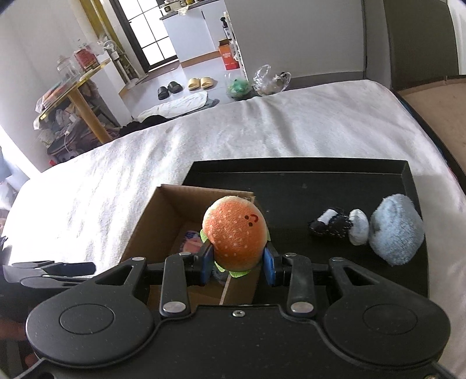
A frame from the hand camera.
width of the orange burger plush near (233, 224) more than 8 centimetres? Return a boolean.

False

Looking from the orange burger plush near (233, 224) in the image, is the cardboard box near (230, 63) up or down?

up

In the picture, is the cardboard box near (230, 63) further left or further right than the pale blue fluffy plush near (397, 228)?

left

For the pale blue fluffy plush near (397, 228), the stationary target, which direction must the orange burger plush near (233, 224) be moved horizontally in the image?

right

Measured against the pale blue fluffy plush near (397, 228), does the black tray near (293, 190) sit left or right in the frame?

left

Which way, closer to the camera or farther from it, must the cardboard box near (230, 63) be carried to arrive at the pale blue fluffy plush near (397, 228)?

closer

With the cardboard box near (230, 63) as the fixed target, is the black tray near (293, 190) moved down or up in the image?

up

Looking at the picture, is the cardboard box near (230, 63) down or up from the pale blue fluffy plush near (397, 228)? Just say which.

up

